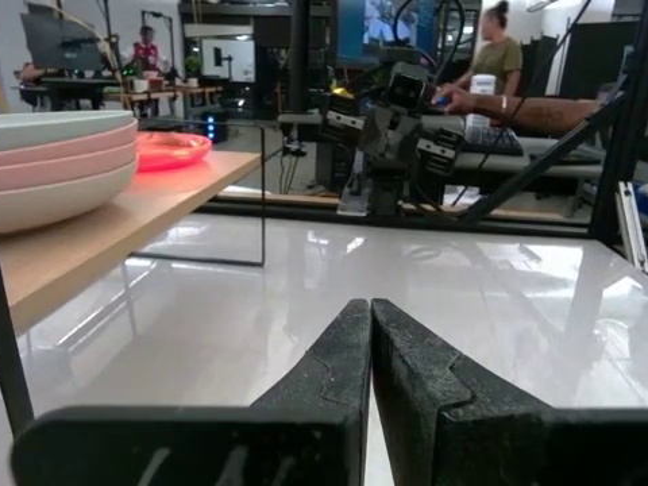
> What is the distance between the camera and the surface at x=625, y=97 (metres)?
0.653 metres
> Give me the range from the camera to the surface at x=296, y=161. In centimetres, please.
116.2 centimetres
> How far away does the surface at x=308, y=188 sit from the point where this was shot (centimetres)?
108.8 centimetres
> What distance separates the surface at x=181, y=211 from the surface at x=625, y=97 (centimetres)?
67.5 centimetres
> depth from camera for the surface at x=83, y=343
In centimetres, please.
41.4 centimetres
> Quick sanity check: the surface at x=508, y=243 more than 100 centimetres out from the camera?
No
